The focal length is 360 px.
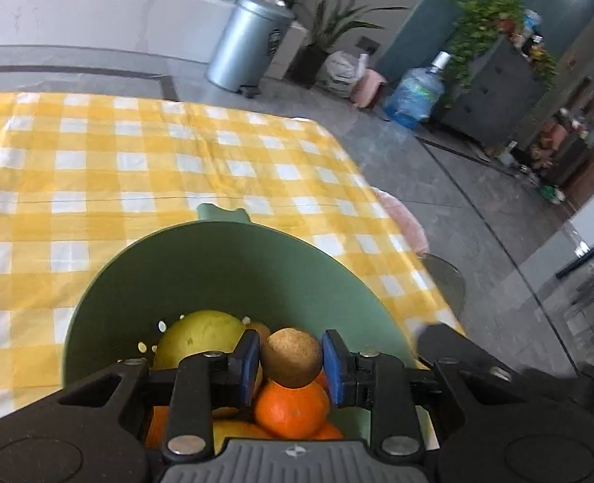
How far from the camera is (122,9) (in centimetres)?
109.7

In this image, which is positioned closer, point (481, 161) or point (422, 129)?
point (422, 129)

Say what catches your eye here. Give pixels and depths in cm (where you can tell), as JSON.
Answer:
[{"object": "large yellow-green pear-like fruit", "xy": [201, 334], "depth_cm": 17.7}, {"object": "metal bin", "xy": [247, 41], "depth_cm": 125.7}, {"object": "green bowl", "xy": [215, 268], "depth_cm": 21.7}, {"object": "small round brown fruit", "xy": [292, 357], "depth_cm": 12.9}, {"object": "water bottle", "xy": [415, 95]}]

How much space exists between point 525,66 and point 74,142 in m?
3.071

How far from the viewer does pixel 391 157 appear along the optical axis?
68.78 inches

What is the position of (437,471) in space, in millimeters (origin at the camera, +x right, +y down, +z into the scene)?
(24, 39, 50)

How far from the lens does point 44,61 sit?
0.988 metres

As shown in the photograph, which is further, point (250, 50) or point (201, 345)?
point (250, 50)

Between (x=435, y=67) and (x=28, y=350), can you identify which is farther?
(x=435, y=67)

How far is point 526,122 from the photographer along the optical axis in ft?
10.567

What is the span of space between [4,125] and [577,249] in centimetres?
428.9

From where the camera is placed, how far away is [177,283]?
0.656ft

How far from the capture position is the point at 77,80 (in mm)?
1010

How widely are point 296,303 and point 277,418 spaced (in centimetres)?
8.8

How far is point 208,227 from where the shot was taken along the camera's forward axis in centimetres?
20.2

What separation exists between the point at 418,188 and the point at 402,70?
43.87 inches

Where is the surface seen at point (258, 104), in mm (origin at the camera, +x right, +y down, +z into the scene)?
(-159, -578, 1452)

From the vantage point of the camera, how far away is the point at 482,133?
2769 mm
